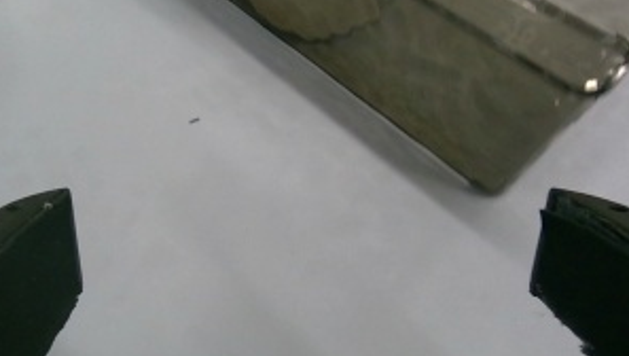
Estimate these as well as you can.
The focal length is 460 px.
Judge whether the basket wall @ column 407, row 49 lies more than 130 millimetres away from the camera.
yes
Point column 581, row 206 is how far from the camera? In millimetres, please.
81 millimetres
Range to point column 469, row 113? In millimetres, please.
201 millimetres
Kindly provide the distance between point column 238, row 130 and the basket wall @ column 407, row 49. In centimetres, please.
9.1 centimetres
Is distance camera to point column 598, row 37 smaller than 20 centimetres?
no
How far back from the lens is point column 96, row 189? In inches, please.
8.4 inches
